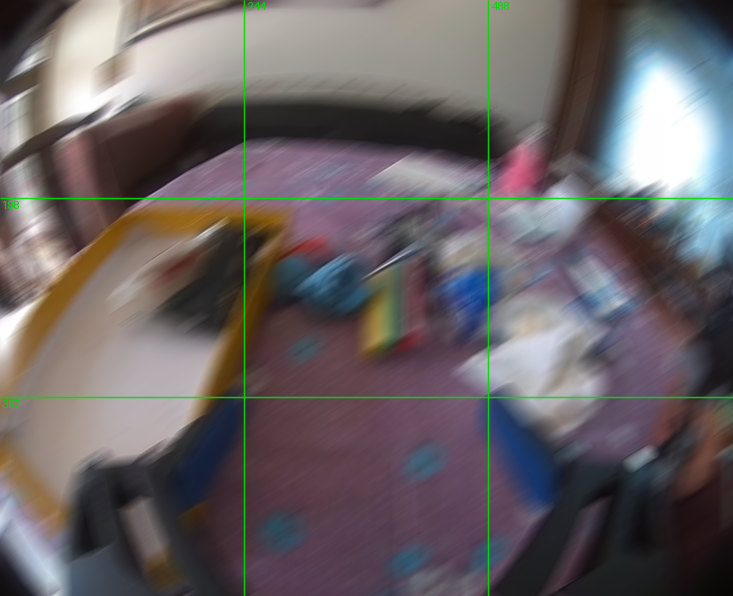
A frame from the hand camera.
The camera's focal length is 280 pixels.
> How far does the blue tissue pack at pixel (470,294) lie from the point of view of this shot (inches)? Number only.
7.9
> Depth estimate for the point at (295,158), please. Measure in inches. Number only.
21.7
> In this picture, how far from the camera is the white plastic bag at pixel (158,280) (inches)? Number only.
7.0
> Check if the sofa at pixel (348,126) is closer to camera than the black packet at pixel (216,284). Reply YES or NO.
NO
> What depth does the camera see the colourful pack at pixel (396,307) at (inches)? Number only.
8.0
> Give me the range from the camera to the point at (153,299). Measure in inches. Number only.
6.7
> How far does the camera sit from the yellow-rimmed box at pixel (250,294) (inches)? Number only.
7.1
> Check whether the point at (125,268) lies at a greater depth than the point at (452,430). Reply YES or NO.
YES
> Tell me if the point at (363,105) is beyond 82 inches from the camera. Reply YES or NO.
NO
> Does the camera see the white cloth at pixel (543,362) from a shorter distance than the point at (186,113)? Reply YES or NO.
YES
